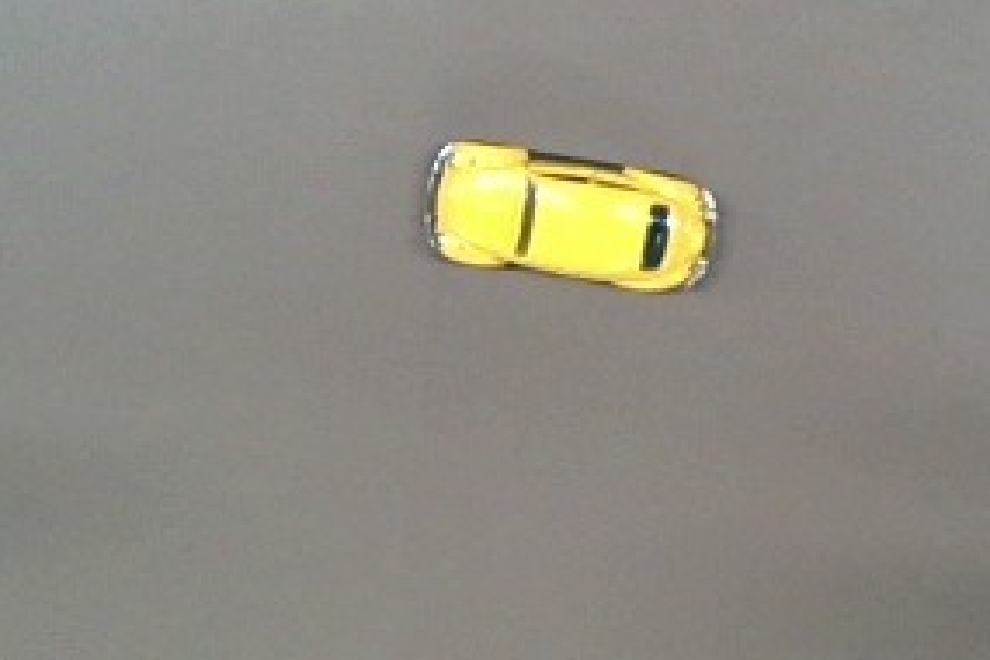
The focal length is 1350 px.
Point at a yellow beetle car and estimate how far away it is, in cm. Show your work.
Pixel: (505, 206)
Edge pixels: (429, 196), (715, 239)
Size in the image = √((715 - 429)² + (239 - 196)²) = 289 px
Real size ≈ 11.1 cm
Depth = focal length · real size / size in the image = 1350 · 11.1 / 289 = 51.9 cm
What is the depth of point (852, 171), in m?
0.534
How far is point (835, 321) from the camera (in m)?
0.544
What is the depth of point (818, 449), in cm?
55.2
